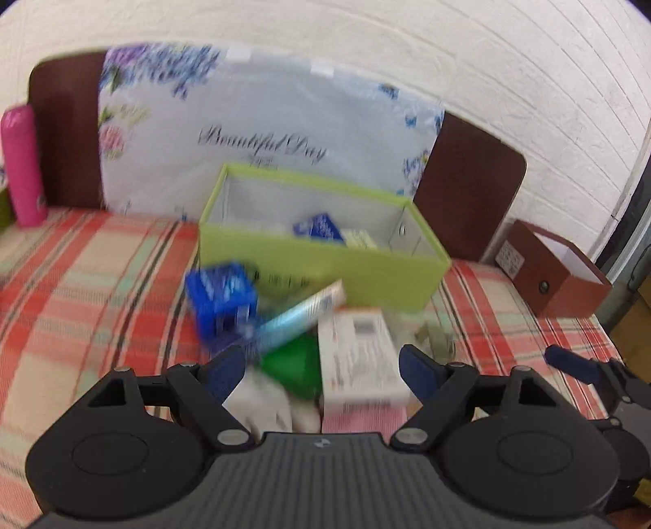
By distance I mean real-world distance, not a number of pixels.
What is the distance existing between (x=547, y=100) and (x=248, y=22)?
0.518m

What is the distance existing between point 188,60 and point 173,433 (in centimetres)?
39.9

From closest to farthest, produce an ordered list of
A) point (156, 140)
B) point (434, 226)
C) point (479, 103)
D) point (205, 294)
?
point (205, 294), point (156, 140), point (479, 103), point (434, 226)

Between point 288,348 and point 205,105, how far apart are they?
312 mm

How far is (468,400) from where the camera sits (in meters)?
0.080

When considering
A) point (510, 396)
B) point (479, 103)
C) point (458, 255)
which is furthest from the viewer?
point (458, 255)

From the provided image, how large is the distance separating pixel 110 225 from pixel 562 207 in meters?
0.896

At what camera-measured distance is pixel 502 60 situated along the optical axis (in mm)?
325

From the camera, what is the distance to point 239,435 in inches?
2.39

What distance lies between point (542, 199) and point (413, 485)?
68.8 centimetres

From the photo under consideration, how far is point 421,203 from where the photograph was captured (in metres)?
0.465

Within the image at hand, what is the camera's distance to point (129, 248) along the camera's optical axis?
13.26 inches

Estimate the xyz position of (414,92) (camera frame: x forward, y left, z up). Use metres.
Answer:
(0.366, -0.135, 0.265)

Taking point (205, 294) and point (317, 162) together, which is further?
point (317, 162)

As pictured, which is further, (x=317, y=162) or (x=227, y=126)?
(x=317, y=162)

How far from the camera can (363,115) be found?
363 millimetres

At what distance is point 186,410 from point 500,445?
78 mm

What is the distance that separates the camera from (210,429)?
6.2 cm

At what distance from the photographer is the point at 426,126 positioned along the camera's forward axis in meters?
0.380

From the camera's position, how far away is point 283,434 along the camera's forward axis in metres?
0.061

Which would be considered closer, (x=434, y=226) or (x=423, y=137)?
(x=423, y=137)

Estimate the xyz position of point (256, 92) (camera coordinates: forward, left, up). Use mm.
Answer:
(325, 81, 230)

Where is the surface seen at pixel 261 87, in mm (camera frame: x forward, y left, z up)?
(321, 74, 236)
